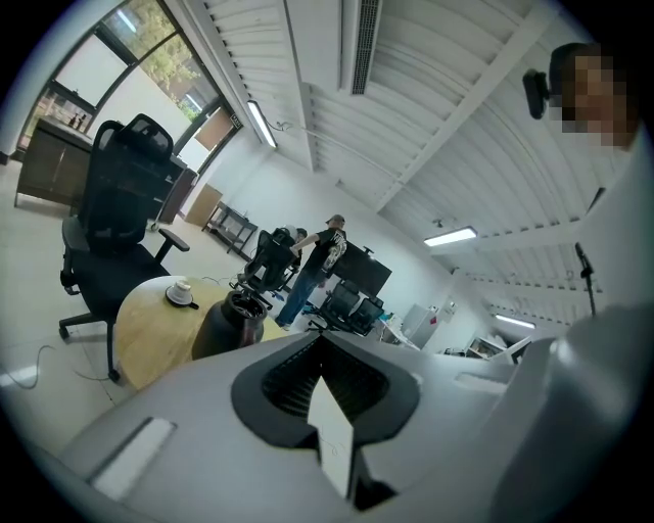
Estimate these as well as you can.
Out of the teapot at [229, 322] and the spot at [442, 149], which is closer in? the teapot at [229, 322]
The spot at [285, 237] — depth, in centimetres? 165.4 centimetres
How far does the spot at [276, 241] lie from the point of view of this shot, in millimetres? 1616 millimetres
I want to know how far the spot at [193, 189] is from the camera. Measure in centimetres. 271.4 centimetres
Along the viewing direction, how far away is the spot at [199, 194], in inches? 106.5 inches
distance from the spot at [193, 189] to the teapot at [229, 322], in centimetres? 413.2 centimetres
